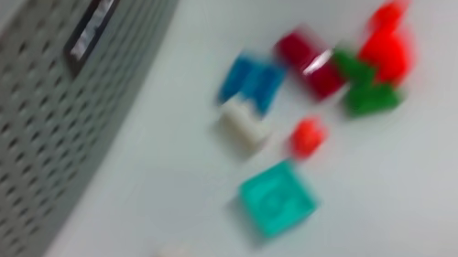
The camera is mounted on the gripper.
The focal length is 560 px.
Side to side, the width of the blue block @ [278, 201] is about 33 mm.
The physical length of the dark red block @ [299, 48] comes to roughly 48 mm.
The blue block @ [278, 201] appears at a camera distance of 304 mm.
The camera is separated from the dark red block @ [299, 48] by 353 mm.
